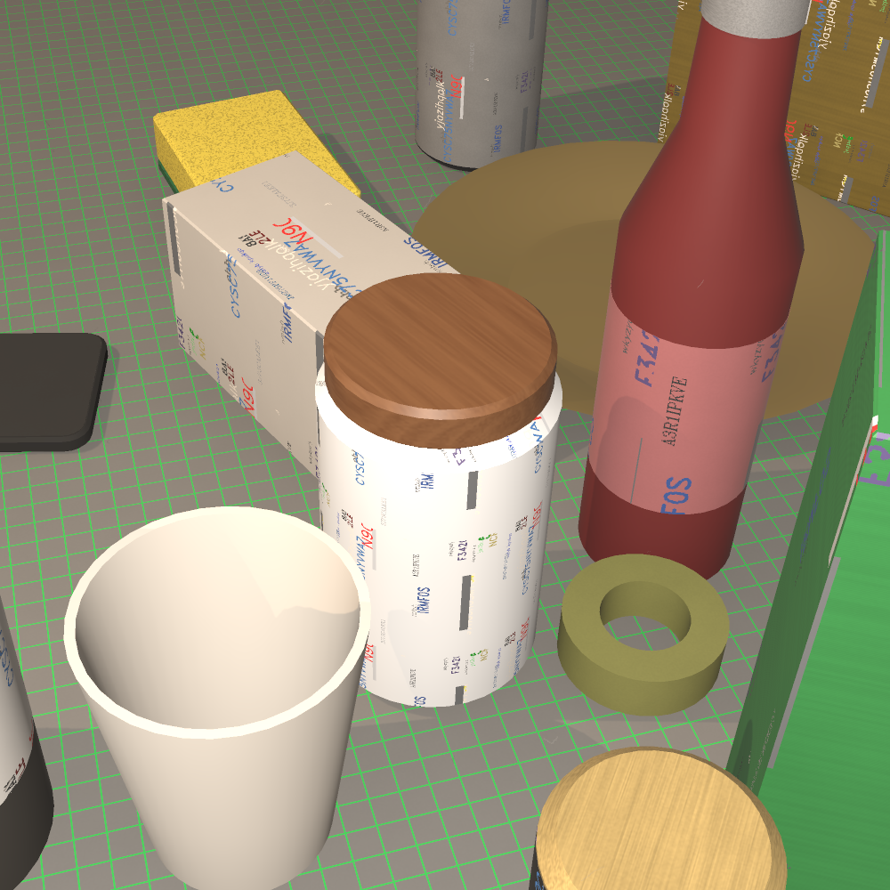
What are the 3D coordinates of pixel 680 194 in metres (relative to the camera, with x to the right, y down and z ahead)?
(0.072, -0.076, 0.430)

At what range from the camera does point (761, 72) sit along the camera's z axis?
1.320ft

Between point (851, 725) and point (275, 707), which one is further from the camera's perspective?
point (275, 707)

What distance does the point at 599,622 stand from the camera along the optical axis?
0.490m

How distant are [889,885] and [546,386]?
0.163 metres

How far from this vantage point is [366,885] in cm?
43.4

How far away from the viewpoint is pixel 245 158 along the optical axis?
68.4 cm

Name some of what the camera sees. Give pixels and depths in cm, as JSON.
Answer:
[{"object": "jar", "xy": [440, 477], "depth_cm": 40.5}]

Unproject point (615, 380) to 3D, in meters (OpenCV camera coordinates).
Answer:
(0.058, -0.022, 0.480)

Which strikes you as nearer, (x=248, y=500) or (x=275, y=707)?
(x=275, y=707)

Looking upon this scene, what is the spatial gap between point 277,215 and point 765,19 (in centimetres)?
23.7

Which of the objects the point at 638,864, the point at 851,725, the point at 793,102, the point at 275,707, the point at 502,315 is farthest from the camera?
the point at 793,102

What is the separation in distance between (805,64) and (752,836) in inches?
19.54

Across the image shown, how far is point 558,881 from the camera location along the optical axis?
29.0cm

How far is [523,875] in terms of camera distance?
0.438 metres

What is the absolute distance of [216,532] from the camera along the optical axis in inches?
16.43

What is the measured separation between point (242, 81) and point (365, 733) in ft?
1.507

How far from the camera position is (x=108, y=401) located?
597 millimetres
